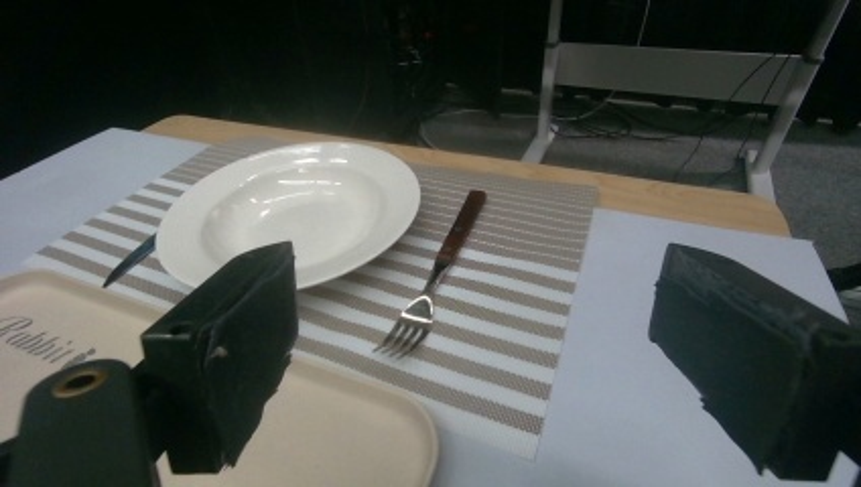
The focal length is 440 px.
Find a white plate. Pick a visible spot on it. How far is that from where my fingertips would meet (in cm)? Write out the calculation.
Where the fingertips would meet: at (464, 269), depth ≈ 11.2 cm
White plate: at (327, 195), depth ≈ 41.8 cm
Ahead = object depth − fingertip depth = 41.8 − 11.2 = 30.6 cm
Right of the fingertips ≈ -10.5 cm
Down from the fingertips ≈ -5.1 cm
Straight-line distance = √(ahead² + right² + down²) = √(30.6² + (-10.5)² + (-5.1)²) = 32.8 cm
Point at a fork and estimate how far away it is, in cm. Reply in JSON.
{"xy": [411, 329], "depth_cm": 30.0}
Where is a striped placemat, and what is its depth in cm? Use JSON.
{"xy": [480, 370], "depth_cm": 27.3}
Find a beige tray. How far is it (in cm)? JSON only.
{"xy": [346, 433], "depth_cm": 24.4}
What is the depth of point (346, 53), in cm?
150.9
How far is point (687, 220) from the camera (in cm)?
40.3
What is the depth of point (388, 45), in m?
1.606
